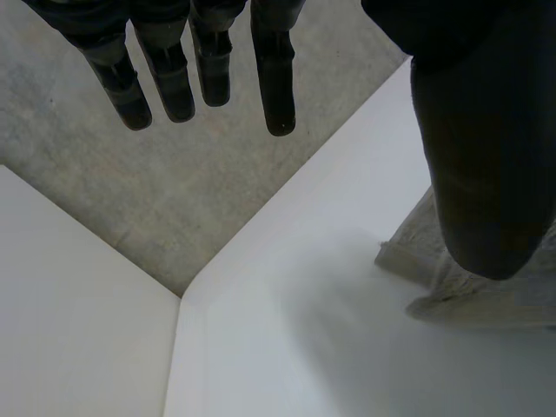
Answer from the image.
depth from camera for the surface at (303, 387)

approx. 0.224 m

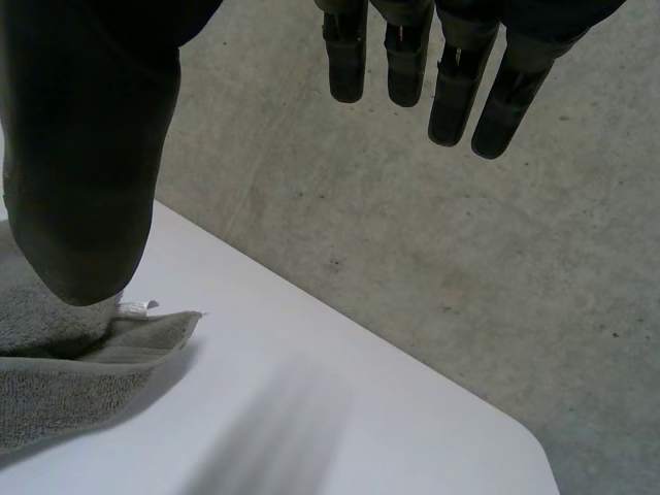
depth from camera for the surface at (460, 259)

approx. 0.660 m

